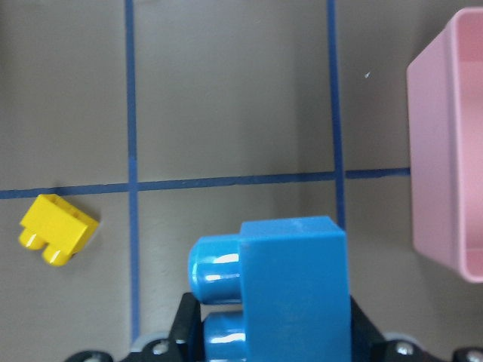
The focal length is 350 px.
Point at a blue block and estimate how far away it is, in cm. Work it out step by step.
Position in the image: (282, 267)
Edges: (199, 298), (348, 288)
Size in pixels = √((348 − 199)² + (298 − 288)²) = 149 px
Physical size ≈ 5.5 cm
Distance from the camera = focal length × physical size ÷ size in pixels = 350 × 5.5 ÷ 149 = 12.9 cm
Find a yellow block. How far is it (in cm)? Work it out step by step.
Position in the image: (53, 222)
Edges: (27, 212), (81, 248)
Size in pixels = √((81 − 27)² + (248 − 212)²) = 65 px
Physical size ≈ 6.7 cm
Distance from the camera = focal length × physical size ÷ size in pixels = 350 × 6.7 ÷ 65 = 36.1 cm
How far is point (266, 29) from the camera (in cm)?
41.9
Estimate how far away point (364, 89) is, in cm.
41.8
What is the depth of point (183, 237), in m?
0.405
